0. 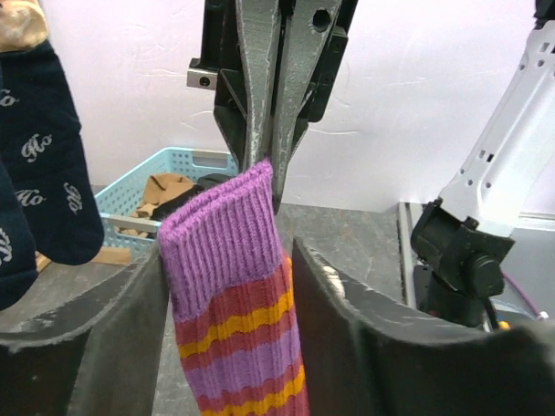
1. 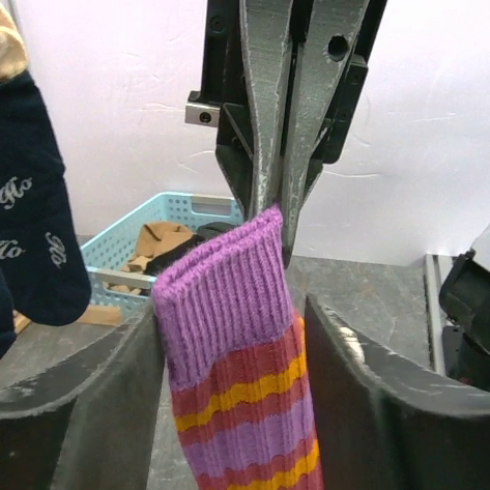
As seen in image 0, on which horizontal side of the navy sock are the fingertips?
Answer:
Right.
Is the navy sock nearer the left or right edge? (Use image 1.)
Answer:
Left.
